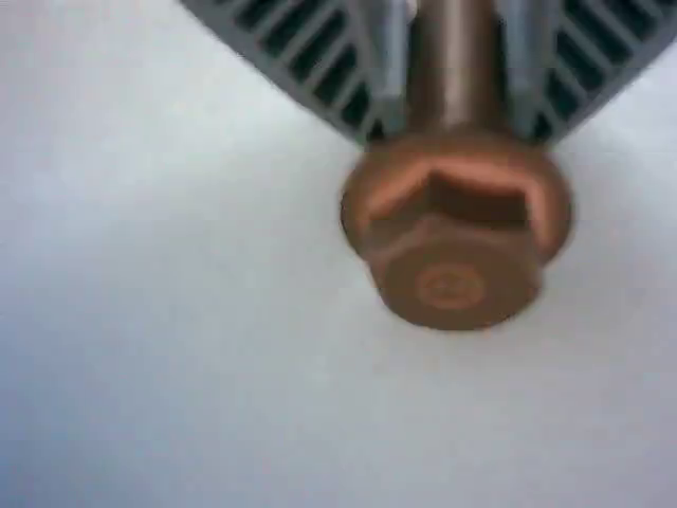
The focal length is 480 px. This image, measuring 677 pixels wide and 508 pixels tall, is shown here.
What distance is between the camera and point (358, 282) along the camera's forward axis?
0.125 metres

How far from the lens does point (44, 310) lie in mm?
146

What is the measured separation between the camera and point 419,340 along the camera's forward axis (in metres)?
0.133

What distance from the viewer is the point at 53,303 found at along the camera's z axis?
144 mm

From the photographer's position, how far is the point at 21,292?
143 millimetres

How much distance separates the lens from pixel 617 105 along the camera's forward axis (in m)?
0.093

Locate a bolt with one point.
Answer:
(455, 243)

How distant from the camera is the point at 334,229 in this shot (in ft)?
0.384
